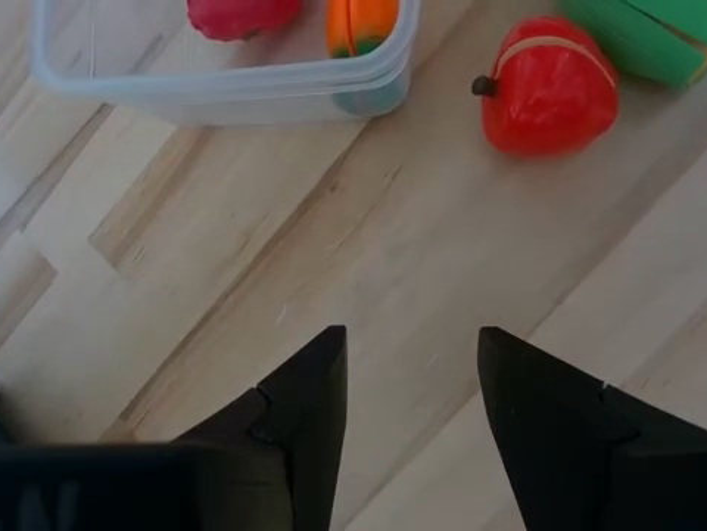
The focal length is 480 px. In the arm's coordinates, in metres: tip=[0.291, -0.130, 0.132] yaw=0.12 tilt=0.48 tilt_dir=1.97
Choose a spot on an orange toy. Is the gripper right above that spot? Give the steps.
Orange toy: at (361, 22)
Where the gripper would land: (431, 336)
Gap right in the image ≈ -0.029 m
Gap up in the image ≈ 0.150 m
Image right, in the arm's axes = (cos(yaw), sin(yaw)) = (cos(0.12), sin(0.12)) = (0.993, 0.120)
Image up, in the arm's axes = (-sin(yaw), cos(yaw)) = (-0.120, 0.993)
Move = gap right · image right + gap up · image up = -0.029 · (0.993, 0.120) + 0.150 · (-0.120, 0.993) = (-0.047, 0.145) m
Goal = tip + move = (0.291, -0.130) + (-0.047, 0.145) = (0.244, 0.015) m
Length of the move = √((-0.047)² + 0.145²) = 0.152 m
Lined up (within 0.02 m)? 0.152 ≥ 0.02, so no
